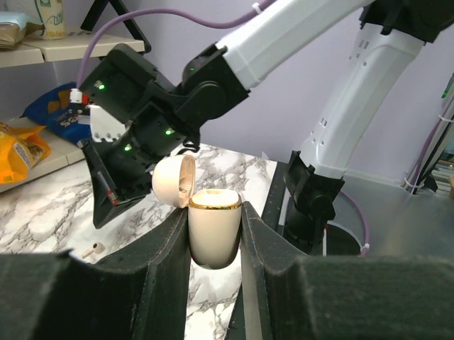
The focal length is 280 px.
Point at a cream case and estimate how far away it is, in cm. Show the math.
Location: (213, 208)
Edges: (174, 156), (234, 258)
Apparent span = sqrt((234 - 174)**2 + (258 - 156)**2) = 118 px
True span ~ 5.3 cm
Distance = focal length * true span / apparent span = 280 * 5.3 / 118 = 12.6 cm
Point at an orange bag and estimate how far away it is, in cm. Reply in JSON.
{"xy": [23, 148], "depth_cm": 46.8}
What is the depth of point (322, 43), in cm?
60.8
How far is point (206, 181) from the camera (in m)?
0.603
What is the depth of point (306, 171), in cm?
39.8
